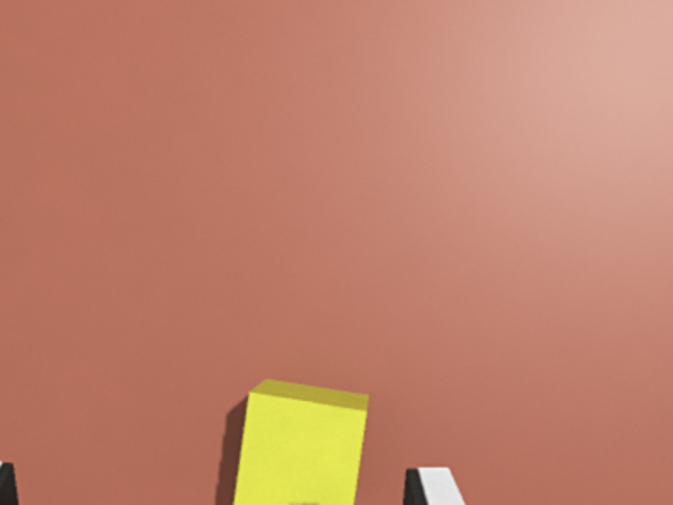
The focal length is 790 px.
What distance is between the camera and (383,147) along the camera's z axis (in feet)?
0.853

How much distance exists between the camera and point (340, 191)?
26.0cm

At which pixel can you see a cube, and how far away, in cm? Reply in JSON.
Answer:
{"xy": [301, 453], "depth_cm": 22.4}

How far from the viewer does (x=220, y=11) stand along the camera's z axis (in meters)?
0.265

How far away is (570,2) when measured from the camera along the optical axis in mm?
259

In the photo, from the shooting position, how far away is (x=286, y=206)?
261 millimetres

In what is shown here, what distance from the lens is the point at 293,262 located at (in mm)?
260
